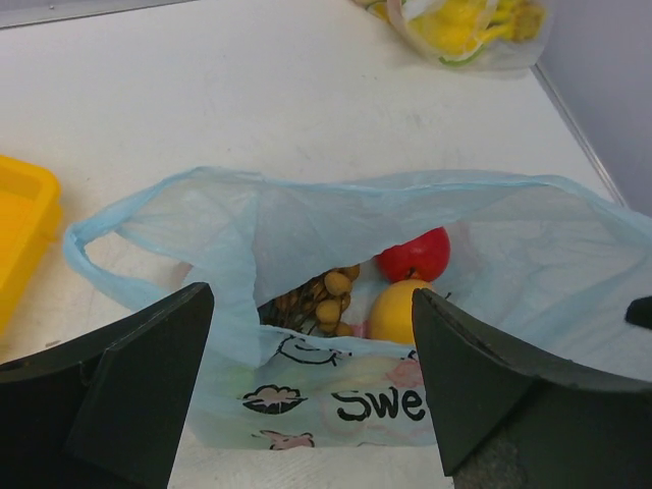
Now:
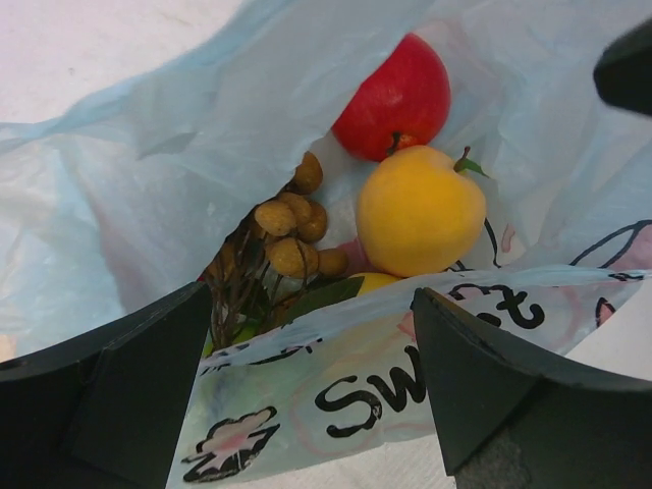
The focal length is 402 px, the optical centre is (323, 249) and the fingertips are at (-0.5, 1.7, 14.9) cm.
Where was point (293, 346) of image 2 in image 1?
[335, 350]
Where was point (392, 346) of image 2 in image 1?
[381, 384]
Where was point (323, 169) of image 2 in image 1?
[360, 273]
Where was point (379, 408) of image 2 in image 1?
[369, 410]
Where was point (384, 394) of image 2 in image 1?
[374, 404]
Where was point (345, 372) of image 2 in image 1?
[351, 387]
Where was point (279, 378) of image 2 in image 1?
[310, 374]
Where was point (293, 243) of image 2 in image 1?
[338, 303]
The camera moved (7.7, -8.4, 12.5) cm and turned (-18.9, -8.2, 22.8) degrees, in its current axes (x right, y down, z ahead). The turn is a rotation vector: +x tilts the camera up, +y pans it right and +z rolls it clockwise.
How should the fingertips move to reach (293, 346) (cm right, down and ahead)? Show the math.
In image 1: (335, 350)
Lens distortion: small
Without the rotation = (335, 350) rotated by (18.9, 8.2, -22.8) degrees = (403, 195)
Parallax in y = 195 − 346 = -151 px
Pixels from centre = 195 − 249 = -54 px
Depth = (focal length × move down − pixels from centre × move ahead) ÷ parallax = (402 × (-8.4) − (-54) × 12.5) ÷ (-151) = (-3376.8 − (-675)) ÷ (-151) = -2701.8 ÷ (-151) = 17.9 cm
Right of the camera = (x − centre x) × depth ÷ focal length = (293 − 323) × 17.9 ÷ 402 = -1.3 cm
Down from the camera = (y − centre y) × depth ÷ focal length = (346 − 249) × 17.9 ÷ 402 = 4.3 cm
Offset = (right, down, depth) − fingertips = (-1.3, 4.3, 17.9) − (-0.5, 1.7, 14.9) = (-0.8, 2.6, 3.0) cm
Between the fingers? no
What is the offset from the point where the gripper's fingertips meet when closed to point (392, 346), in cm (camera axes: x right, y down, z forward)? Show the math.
In image 1: (381, 384)
Lens distortion: small
Without the rotation = (381, 384) rotated by (18.9, 8.2, -22.8) degrees = (459, 208)
Parallax in y = 208 − 346 = -138 px
Pixels from centre = 208 − 249 = -41 px
Depth = (focal length × move down − pixels from centre × move ahead) ÷ parallax = (402 × (-8.4) − (-41) × 12.5) ÷ (-138) = (-3376.8 − (-512.5)) ÷ (-138) = -2864.3 ÷ (-138) = 20.8 cm
Right of the camera = (x − centre x) × depth ÷ focal length = (392 − 323) × 20.8 ÷ 402 = 3.6 cm
Down from the camera = (y − centre y) × depth ÷ focal length = (346 − 249) × 20.8 ÷ 402 = 5.0 cm
Offset = (right, down, depth) − fingertips = (3.6, 5.0, 20.8) − (-0.5, 1.7, 14.9) = (4.1, 3.3, 5.9) cm
Between the fingers? no
